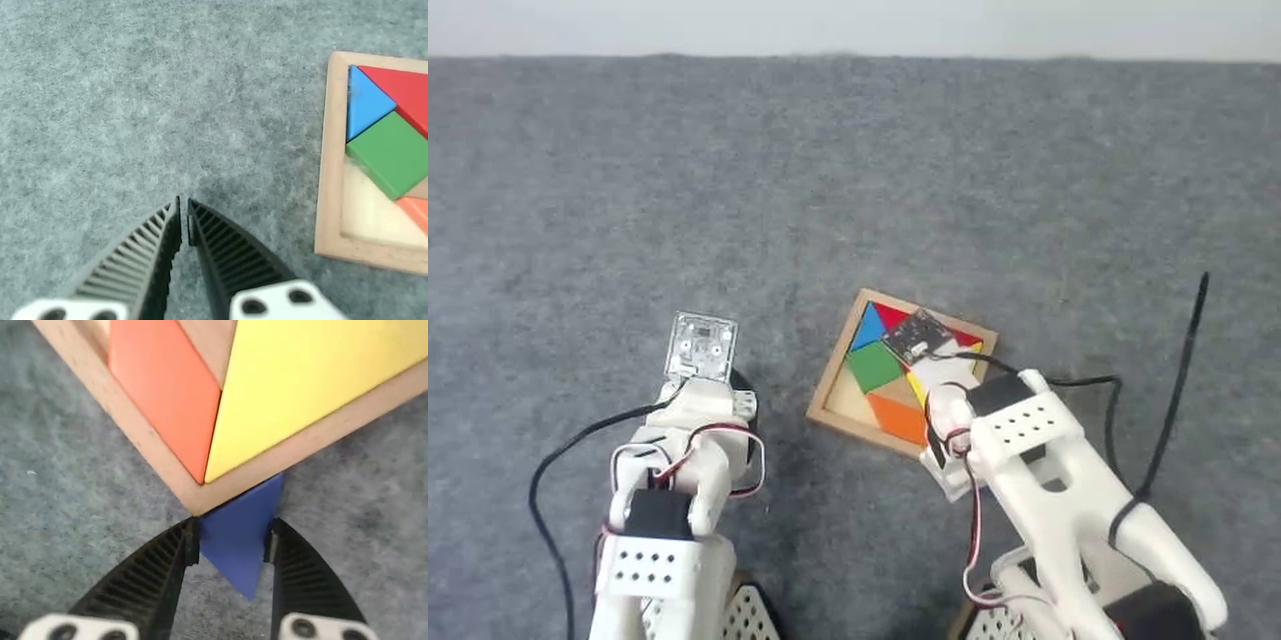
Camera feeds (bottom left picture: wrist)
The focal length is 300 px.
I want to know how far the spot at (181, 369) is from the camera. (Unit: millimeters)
93 mm
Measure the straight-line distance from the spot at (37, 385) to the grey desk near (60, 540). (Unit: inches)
2.7 in
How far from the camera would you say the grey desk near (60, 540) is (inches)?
5.4 in
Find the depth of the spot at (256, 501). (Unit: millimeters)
112 mm
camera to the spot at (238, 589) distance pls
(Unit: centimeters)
13.9 cm
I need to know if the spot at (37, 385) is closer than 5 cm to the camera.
No
